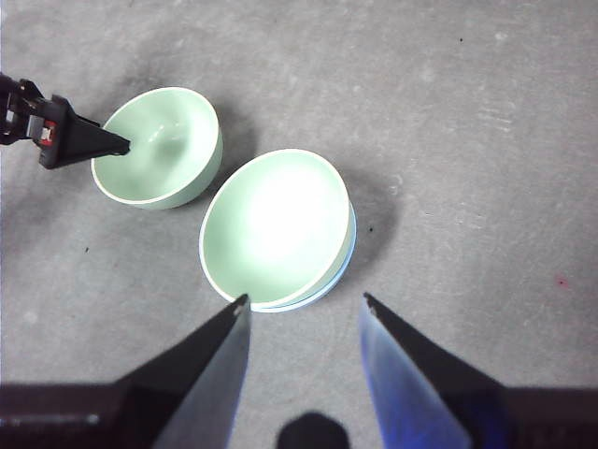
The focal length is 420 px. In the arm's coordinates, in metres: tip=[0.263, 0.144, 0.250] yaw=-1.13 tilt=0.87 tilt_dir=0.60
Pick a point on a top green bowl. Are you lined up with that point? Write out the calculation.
Top green bowl: at (169, 123)
Going straight down, the gripper lands at: (357, 391)
Gap right in the image ≈ -0.193 m
Gap up in the image ≈ 0.279 m
Image right, in the arm's axes = (cos(yaw), sin(yaw)) = (cos(-1.13), sin(-1.13)) = (0.427, -0.904)
Image up, in the arm's axes = (-sin(yaw), cos(yaw)) = (0.904, 0.427)
Move = gap right · image right + gap up · image up = -0.193 · (0.427, -0.904) + 0.279 · (0.904, 0.427) = (0.170, 0.294) m
Goal = tip + move = (0.263, 0.144) + (0.170, 0.294) = (0.433, 0.438) m
Length of the move = √(0.170² + 0.294²) = 0.340 m
Lined up (within 0.02 m)? 0.340 ≥ 0.02, so no
